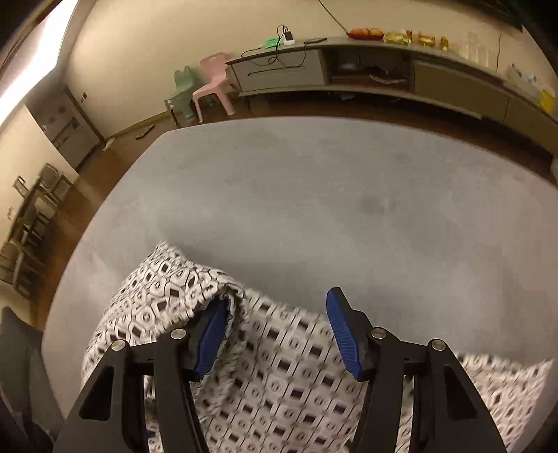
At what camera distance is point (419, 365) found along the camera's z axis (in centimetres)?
6.0
